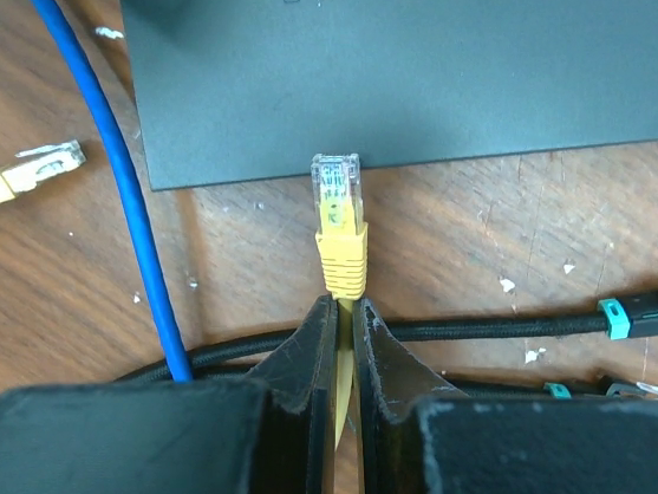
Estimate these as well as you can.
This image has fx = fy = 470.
<question>Can you tell if the surface at <311, 332> is closer to the camera than the surface at <43, 316>? Reply YES or NO.</question>
<answer>YES.</answer>
<question>If you stretched a string from the surface at <43, 316> straight to the surface at <527, 137>, how long would it be? Tell me briefly.</question>
<answer>That's roughly 17.4 centimeters.</answer>
<question>depth from camera for the surface at <434, 279>
Tell me briefly.</question>
<answer>The camera is 15.1 centimeters from the surface at <434, 279>.</answer>
<question>Find the depth of the surface at <60, 359>. Tell me briefly.</question>
<answer>17.5 centimeters from the camera.</answer>
